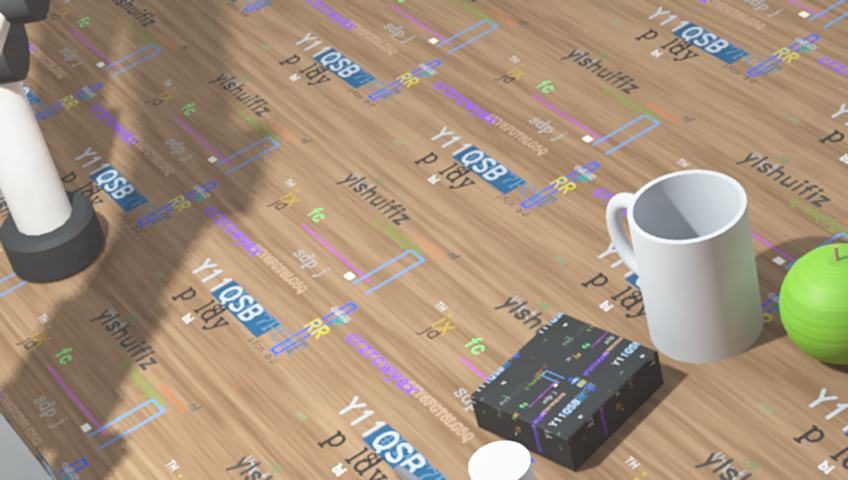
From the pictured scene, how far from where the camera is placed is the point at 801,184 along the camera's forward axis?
131.0 cm

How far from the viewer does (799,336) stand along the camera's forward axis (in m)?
1.144

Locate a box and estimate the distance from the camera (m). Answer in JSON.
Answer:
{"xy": [567, 390], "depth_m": 1.158}

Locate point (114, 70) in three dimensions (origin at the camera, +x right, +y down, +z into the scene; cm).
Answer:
(-25.7, -14.1, 162.6)

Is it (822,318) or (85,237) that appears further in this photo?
(85,237)

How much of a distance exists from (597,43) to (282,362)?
391 millimetres

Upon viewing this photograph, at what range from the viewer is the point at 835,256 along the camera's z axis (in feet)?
3.723

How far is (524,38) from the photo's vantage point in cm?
152.9

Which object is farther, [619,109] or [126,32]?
[126,32]

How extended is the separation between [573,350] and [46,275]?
420 mm

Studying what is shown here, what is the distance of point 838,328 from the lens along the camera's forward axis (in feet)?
3.692

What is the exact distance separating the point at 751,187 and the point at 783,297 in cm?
18.1

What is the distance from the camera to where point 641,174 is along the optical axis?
1357 mm

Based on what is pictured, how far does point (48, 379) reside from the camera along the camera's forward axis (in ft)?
4.324

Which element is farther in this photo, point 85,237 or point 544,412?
point 85,237

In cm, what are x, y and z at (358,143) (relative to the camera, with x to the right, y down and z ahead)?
(-4.9, -7.2, 146.3)

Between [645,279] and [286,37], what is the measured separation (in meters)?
0.532

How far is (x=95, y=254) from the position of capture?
1.411 metres
